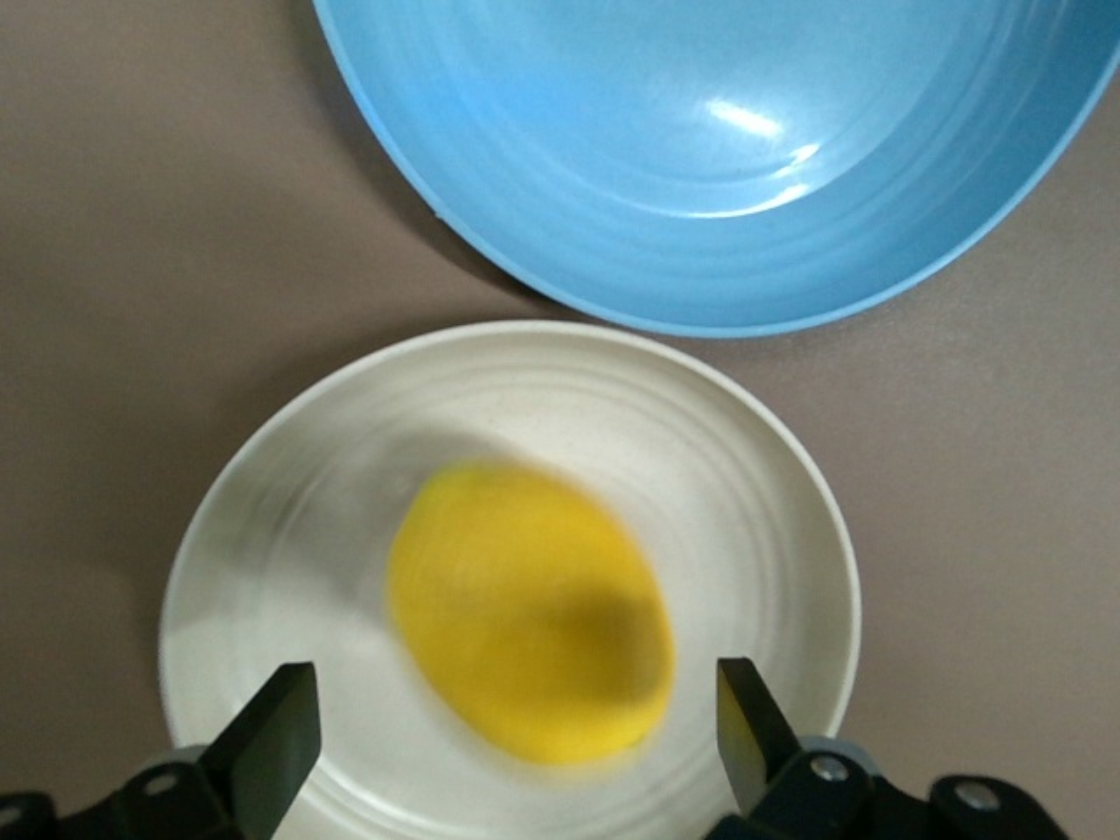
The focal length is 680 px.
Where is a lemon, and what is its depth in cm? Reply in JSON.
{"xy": [534, 613], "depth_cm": 20.2}
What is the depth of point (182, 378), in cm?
19.2
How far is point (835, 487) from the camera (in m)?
0.213
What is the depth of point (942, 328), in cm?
20.1
